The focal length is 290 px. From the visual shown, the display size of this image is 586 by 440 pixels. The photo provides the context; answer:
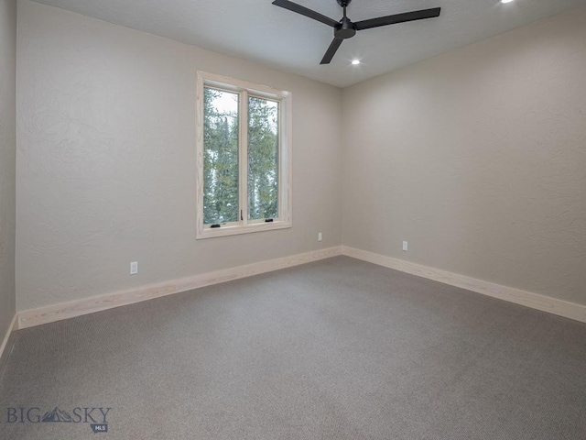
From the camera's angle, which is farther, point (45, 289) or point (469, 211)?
point (469, 211)

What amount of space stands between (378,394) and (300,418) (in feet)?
1.59

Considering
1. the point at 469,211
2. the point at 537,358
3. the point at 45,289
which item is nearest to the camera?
the point at 537,358

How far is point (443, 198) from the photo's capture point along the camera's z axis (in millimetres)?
3549

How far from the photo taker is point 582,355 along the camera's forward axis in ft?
6.79

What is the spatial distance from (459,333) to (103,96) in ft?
12.4

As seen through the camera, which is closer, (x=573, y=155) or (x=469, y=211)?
(x=573, y=155)

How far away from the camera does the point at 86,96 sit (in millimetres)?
2623

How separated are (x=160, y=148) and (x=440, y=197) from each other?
130 inches

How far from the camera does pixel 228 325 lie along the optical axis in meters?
2.47

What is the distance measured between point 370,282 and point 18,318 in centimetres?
342

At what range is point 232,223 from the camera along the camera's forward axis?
3.77 meters

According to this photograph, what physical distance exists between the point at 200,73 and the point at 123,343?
2811 mm

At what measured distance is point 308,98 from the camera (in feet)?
14.1

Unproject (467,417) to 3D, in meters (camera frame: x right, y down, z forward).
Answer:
(0.90, 1.02, 1.50)

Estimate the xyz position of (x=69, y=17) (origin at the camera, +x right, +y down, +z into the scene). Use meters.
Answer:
(-1.95, -1.76, 2.52)

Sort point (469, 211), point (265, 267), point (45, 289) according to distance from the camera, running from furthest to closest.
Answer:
point (265, 267) → point (469, 211) → point (45, 289)

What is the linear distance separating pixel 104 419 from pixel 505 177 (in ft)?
12.5

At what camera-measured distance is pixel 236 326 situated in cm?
245

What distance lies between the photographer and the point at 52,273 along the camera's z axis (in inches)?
100

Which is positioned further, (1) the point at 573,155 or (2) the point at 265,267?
(2) the point at 265,267

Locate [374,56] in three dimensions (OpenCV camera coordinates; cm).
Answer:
(98, -196, 348)

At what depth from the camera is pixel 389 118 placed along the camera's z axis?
13.3 feet
